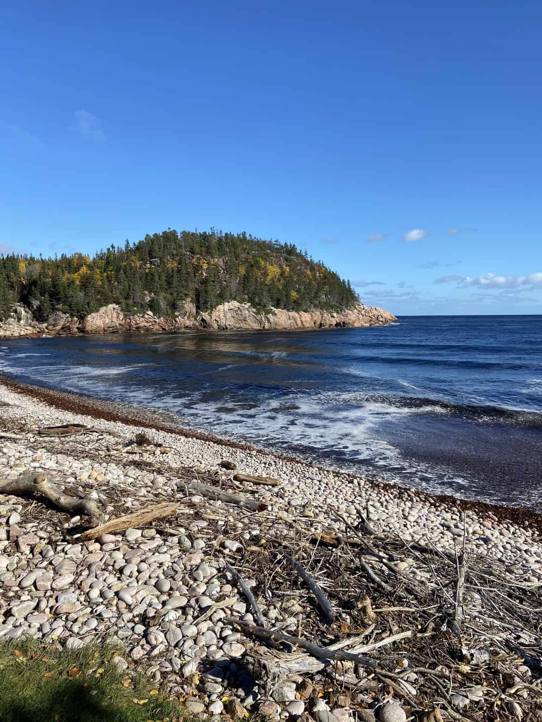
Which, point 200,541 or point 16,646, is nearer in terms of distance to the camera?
point 16,646

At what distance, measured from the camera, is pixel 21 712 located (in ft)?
11.6

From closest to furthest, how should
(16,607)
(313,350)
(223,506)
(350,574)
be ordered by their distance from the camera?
(16,607)
(350,574)
(223,506)
(313,350)

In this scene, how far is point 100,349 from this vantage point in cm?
5741

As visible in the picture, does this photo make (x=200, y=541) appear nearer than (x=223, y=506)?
Yes

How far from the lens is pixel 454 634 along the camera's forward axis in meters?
5.23

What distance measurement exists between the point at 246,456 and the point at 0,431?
28.5 feet

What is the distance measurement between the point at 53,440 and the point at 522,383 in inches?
1247

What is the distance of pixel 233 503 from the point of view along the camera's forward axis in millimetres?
9023

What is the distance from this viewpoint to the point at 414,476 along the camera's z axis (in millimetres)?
13727

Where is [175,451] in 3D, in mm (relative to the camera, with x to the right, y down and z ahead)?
(-3324, 3182, 14062)

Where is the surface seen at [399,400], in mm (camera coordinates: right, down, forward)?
(8296, 2513, 25875)

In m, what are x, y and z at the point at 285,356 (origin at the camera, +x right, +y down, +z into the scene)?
(1.80, -0.60, 50.78)

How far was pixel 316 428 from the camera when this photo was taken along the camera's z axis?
19.3m

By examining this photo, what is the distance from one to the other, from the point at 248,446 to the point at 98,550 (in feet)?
33.3

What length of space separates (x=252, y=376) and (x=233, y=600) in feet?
97.2

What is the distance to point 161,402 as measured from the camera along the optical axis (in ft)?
82.1

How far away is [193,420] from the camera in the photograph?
2097 cm

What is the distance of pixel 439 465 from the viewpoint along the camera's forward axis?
14844 millimetres

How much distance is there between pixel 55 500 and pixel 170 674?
4.56 metres

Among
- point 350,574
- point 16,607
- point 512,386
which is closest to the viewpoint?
point 16,607

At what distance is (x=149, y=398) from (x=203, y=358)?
71.0 ft

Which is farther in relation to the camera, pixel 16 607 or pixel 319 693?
pixel 16 607
